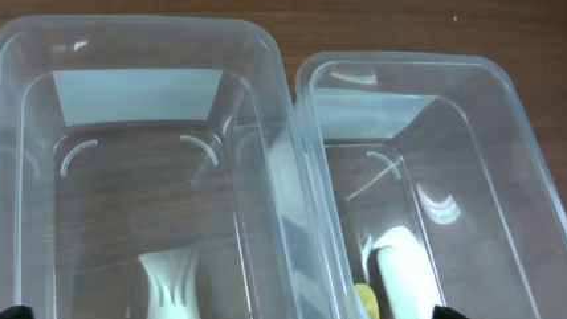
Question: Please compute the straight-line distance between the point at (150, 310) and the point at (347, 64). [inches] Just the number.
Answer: 7

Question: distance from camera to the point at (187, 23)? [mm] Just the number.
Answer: 205

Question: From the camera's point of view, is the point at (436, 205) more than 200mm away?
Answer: yes

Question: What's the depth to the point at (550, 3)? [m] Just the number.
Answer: 0.46

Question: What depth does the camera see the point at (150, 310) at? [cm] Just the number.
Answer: 24

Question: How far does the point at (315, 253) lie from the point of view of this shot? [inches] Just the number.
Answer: 7

